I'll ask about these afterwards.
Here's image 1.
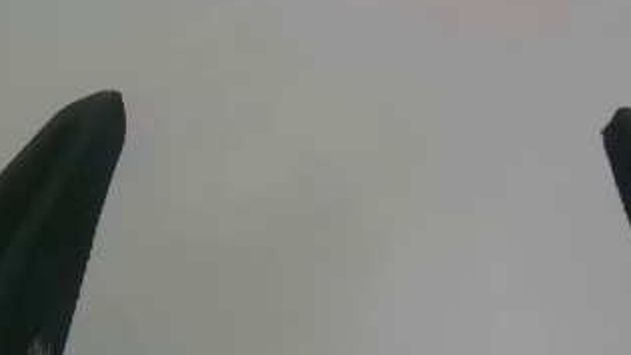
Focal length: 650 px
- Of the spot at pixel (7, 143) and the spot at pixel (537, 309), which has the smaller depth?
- The spot at pixel (537, 309) is in front.
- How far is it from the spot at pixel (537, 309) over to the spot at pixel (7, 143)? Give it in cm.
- It comes to 25.1 centimeters.
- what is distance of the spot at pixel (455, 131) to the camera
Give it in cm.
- About 32.7 centimeters from the camera.
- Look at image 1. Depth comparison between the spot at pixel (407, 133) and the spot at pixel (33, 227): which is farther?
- The spot at pixel (407, 133) is further away.
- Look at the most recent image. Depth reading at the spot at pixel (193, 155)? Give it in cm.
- Depth: 30.9 centimeters.
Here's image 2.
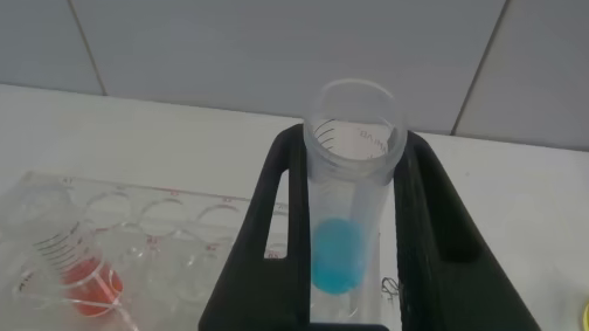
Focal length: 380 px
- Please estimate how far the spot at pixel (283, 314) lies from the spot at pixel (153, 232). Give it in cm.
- Around 19.0 centimeters.
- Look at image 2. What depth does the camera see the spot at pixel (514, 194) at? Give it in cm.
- Maybe 35.6 centimeters.
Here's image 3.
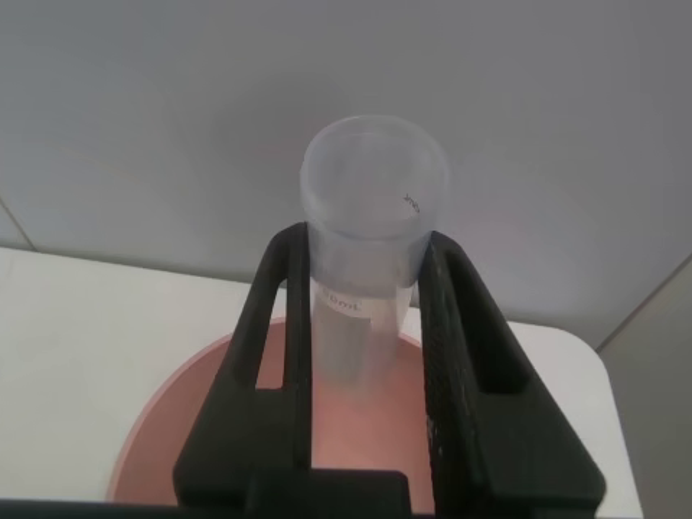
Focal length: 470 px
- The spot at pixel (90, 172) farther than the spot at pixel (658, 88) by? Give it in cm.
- 6.3 centimeters more distance.
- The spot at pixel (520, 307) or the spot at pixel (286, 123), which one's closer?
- The spot at pixel (286, 123) is the nearer one.
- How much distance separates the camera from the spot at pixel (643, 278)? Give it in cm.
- Depth: 27.7 centimeters.
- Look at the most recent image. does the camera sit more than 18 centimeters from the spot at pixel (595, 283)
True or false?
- True.
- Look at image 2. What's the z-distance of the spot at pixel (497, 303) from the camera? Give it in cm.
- Roughly 6.8 centimeters.
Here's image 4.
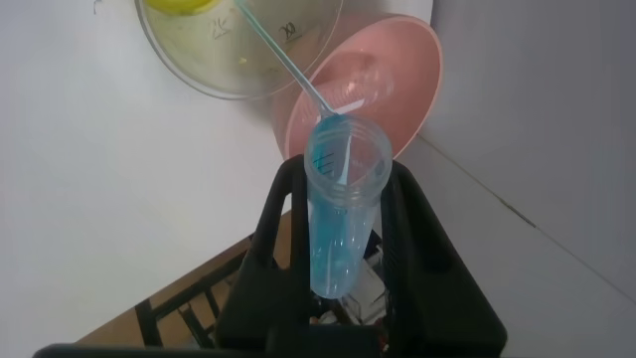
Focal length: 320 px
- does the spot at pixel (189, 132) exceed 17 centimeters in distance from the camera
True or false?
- True.
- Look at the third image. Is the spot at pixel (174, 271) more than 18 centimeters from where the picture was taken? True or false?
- True.
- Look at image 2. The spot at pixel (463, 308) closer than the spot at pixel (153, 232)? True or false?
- True.
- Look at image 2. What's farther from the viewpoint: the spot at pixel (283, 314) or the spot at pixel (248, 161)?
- That would be the spot at pixel (248, 161).
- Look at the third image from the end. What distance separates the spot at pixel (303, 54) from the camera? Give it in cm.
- It's about 37.3 centimeters away.
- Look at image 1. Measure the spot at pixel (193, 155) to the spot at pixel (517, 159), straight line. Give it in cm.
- About 15.6 centimeters.
